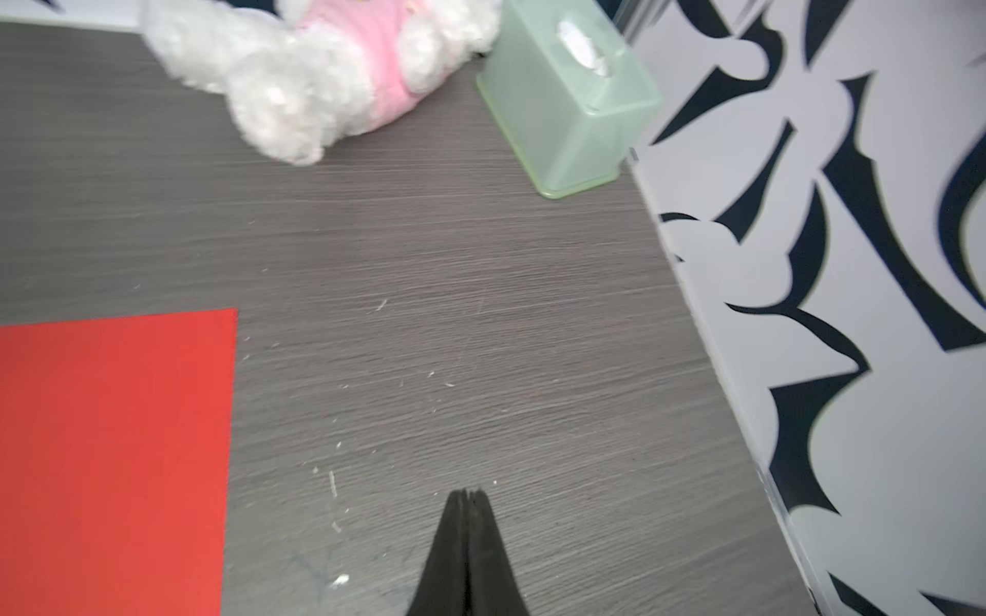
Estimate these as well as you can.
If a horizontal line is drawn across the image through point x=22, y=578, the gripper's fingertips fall above it.
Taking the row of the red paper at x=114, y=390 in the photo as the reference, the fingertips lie below it.
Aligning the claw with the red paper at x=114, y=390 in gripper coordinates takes 25.3 centimetres to the left and 6.6 centimetres down.
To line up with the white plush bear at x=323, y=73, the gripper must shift left.
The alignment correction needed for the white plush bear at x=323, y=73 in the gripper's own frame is 11.1 centimetres to the left and 12.0 centimetres up.
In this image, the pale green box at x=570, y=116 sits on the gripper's right.
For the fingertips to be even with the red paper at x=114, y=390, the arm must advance 12.7 centimetres.
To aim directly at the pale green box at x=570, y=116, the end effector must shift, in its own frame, up.
